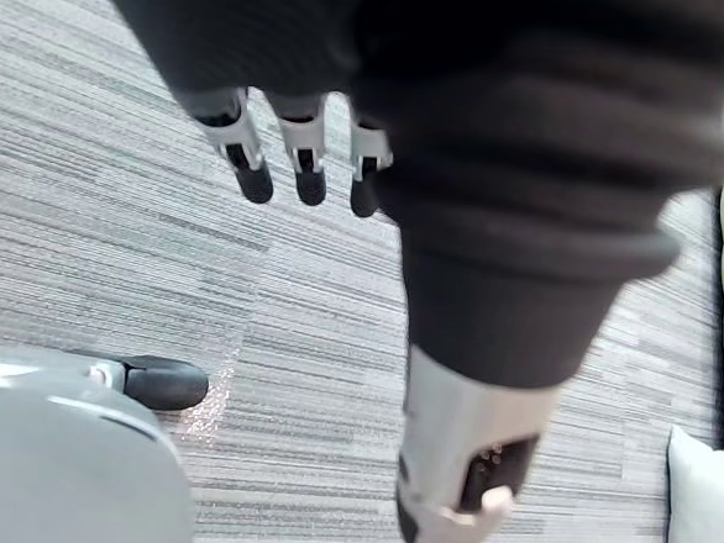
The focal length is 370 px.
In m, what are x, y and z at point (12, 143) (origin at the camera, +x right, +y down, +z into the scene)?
(-0.439, -0.161, 0.469)

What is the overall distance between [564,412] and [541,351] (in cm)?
90.4

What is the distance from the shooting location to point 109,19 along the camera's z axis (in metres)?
0.54

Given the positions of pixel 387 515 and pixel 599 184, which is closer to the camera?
pixel 599 184

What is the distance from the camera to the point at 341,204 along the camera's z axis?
644 millimetres

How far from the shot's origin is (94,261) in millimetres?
490

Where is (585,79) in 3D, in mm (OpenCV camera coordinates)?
(25, -21, 42)

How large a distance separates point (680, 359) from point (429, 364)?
4.177 ft

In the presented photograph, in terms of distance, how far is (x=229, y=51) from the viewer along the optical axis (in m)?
0.07

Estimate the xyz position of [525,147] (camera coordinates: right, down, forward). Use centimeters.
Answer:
(2.0, -1.5, 4.5)

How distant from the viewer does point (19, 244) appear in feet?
1.51

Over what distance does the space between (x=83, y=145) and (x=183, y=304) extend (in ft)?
0.81

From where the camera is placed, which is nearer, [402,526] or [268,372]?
[402,526]

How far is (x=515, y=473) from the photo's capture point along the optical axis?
72mm

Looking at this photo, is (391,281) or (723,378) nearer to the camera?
(391,281)

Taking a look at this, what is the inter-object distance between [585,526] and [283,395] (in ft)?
2.38

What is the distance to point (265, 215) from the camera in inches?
23.07

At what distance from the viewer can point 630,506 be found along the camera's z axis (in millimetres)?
845

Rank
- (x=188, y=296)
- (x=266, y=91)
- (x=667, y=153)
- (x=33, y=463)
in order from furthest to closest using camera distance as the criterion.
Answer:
(x=188, y=296) → (x=33, y=463) → (x=266, y=91) → (x=667, y=153)

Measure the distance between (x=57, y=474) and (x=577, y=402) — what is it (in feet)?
2.98

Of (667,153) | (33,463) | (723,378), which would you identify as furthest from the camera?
(723,378)

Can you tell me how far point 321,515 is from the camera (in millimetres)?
564

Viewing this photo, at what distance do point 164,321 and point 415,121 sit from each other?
546 mm
